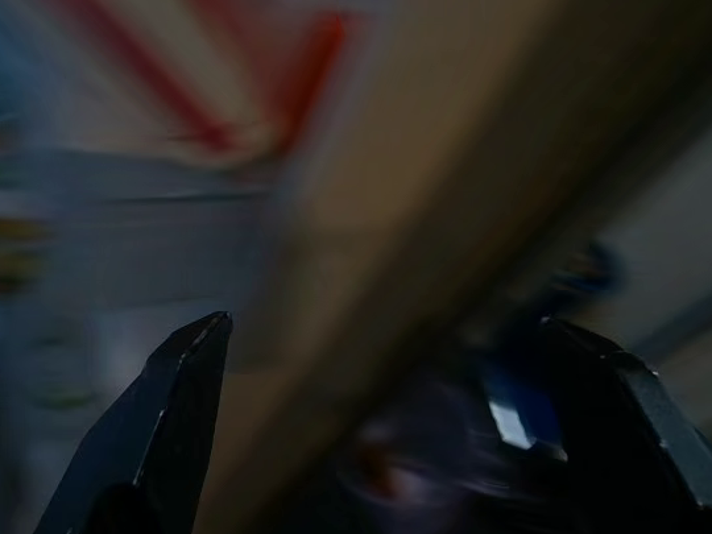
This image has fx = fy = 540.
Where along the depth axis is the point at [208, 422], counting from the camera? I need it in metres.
about 0.09m
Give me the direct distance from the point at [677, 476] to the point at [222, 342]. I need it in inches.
about 3in
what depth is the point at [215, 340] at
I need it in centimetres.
about 10cm
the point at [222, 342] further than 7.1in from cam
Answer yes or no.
no
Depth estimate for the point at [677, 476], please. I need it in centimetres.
about 7cm
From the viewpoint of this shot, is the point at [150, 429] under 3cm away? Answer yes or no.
no
